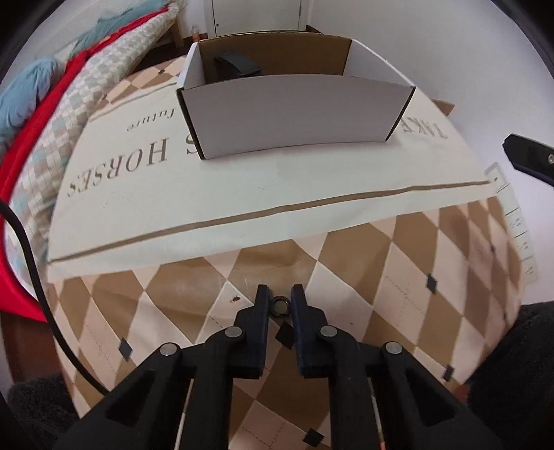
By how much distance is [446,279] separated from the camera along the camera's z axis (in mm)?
136

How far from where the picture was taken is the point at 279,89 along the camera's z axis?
0.114 m

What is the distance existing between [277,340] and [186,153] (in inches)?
6.53

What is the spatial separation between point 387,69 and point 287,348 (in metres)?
0.244

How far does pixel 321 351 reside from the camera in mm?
72

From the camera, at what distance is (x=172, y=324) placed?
0.118 metres

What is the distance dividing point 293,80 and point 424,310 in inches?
7.38

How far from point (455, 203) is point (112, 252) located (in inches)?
12.82

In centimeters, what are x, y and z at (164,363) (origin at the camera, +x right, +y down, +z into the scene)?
(-4.1, 4.7, 5.8)

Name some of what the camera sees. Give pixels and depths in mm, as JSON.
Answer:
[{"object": "table", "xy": [381, 277], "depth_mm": 136}]

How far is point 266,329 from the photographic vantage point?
88mm

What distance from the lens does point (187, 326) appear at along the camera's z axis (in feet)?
0.390

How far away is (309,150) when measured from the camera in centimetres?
17.0

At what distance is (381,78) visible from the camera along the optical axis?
0.148 meters

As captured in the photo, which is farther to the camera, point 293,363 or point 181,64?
point 181,64

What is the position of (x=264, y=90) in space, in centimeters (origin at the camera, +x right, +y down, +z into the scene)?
(-0.9, -9.3, 11.3)

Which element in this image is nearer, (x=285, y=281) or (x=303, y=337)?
(x=303, y=337)

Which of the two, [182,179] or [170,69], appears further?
[170,69]
